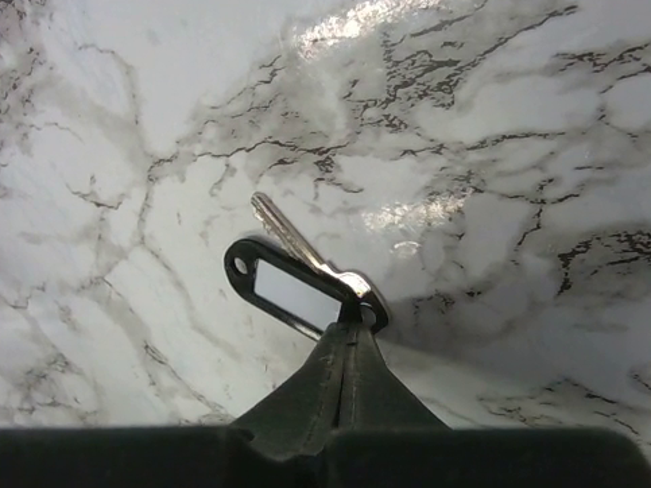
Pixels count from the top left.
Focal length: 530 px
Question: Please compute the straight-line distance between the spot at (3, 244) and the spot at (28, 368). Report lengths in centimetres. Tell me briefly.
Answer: It's about 9.9 centimetres.

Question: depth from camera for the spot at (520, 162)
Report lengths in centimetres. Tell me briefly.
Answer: 10.8 centimetres or so.

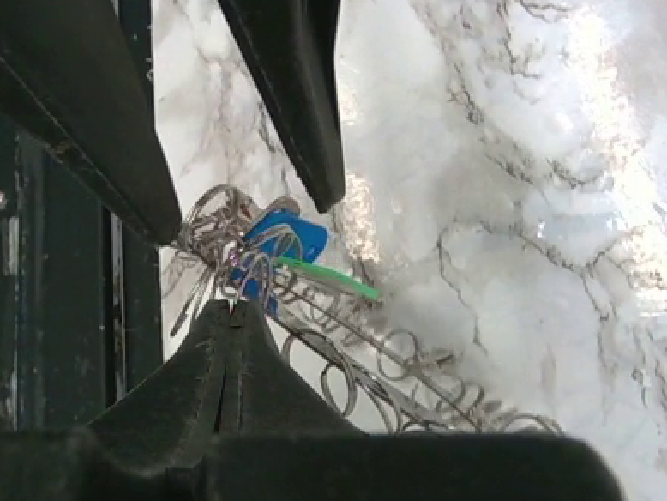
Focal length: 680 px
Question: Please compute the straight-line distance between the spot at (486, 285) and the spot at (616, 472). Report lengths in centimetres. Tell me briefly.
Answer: It's about 8.5 centimetres.

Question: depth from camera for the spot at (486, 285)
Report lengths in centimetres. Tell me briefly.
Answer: 29.5 centimetres or so.

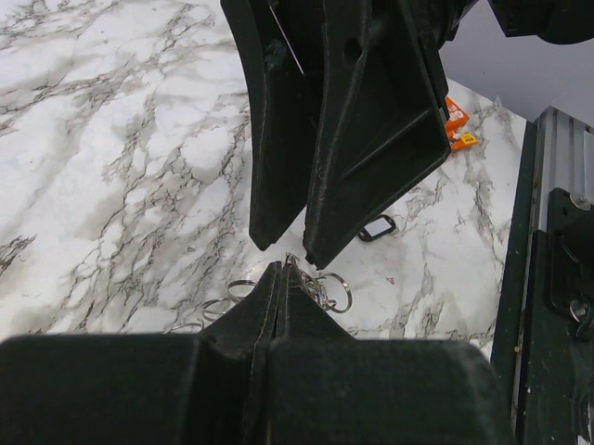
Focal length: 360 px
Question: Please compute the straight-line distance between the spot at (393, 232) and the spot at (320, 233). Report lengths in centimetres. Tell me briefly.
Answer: It's about 25.2 centimetres.

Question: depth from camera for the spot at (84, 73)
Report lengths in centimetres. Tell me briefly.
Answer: 38.8 centimetres or so.

